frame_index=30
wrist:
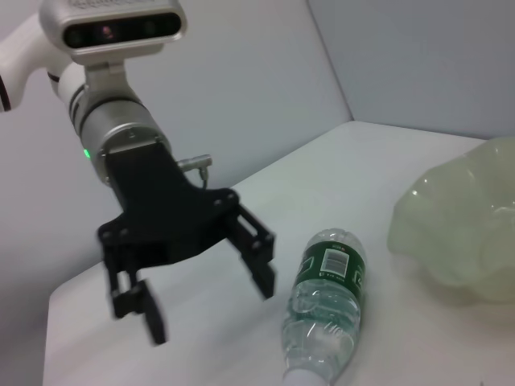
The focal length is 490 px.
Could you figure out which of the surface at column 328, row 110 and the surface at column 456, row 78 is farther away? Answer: surface at column 328, row 110
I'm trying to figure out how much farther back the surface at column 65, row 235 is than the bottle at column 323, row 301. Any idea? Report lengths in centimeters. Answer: 43.2
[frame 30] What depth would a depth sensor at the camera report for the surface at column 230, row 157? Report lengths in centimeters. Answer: 87.6
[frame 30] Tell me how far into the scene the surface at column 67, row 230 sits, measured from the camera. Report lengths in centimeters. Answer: 81.1
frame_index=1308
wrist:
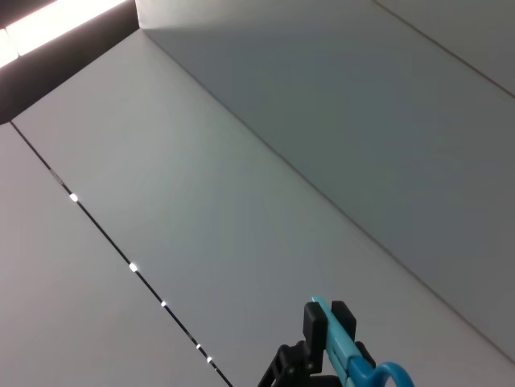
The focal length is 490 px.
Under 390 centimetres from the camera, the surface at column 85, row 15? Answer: yes
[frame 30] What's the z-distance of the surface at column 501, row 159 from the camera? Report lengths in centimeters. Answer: 46.8
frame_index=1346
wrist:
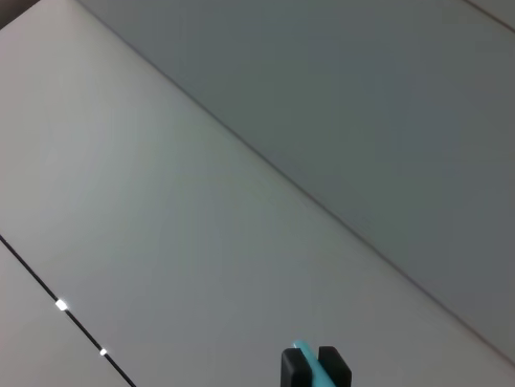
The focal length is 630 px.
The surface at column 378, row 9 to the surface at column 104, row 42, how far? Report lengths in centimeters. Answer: 56.8
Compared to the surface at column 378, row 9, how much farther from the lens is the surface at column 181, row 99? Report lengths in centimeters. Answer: 38.1
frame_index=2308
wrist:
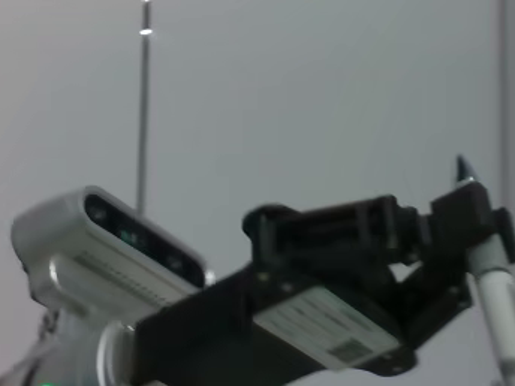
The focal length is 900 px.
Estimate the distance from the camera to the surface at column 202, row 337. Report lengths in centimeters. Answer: 34.3
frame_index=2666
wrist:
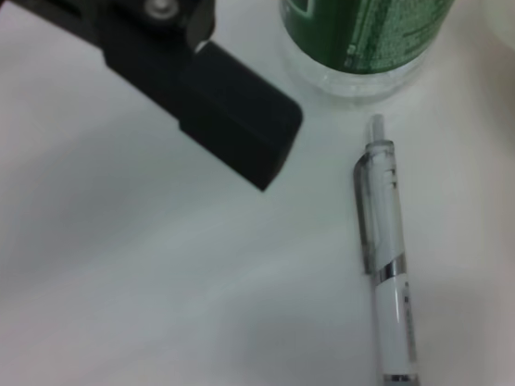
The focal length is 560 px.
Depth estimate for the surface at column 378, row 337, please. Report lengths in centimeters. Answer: 20.1
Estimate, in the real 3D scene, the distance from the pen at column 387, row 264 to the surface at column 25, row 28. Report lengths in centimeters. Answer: 17.4
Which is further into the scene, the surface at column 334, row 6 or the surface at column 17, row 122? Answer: surface at column 17, row 122
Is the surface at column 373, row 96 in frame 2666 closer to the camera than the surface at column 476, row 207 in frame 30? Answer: yes
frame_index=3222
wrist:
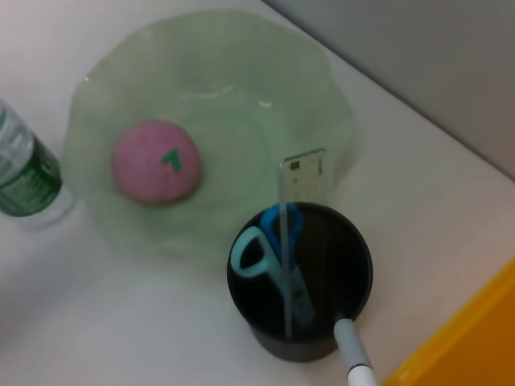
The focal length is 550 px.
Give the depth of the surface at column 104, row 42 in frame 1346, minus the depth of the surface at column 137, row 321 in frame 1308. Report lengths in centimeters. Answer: 20.7
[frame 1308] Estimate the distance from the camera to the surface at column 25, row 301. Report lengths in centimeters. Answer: 84.1
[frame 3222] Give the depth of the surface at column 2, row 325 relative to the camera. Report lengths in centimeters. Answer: 41.9
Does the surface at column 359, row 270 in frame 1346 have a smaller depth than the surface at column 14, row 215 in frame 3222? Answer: no
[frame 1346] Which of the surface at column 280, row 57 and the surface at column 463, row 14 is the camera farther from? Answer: surface at column 280, row 57
